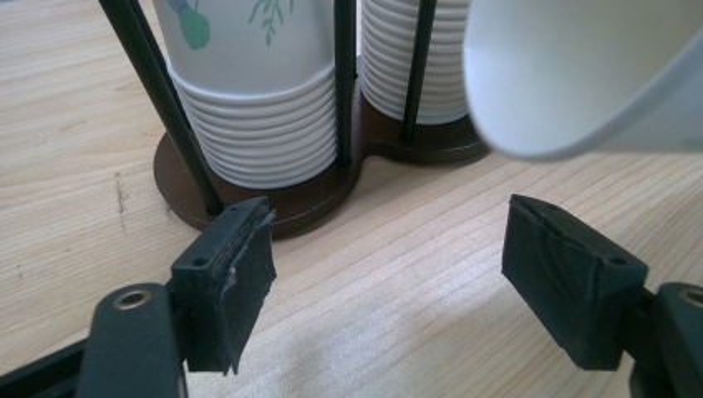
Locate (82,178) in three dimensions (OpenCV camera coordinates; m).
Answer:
(-0.143, -0.011, 0.189)

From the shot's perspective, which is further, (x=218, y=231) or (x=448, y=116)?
(x=448, y=116)

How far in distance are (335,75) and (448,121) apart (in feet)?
0.28

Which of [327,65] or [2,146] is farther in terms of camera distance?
[2,146]

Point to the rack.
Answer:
(274, 206)

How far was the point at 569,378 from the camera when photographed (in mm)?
133

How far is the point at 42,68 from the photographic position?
249 millimetres

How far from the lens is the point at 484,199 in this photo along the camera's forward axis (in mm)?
184

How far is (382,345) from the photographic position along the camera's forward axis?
0.14 meters

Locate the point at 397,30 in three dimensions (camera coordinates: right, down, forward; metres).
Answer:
(0.021, -0.077, 0.163)

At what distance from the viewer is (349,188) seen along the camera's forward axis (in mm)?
177

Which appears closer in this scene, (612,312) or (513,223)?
(612,312)

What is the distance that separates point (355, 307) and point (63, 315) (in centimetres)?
11.9

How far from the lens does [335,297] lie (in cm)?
15.2

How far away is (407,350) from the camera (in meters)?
0.14

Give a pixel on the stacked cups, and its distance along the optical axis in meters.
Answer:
(264, 123), 0.139 meters

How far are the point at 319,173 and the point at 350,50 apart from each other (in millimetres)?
62

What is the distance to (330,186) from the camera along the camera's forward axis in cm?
17.2

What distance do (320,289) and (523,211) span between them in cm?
9.2
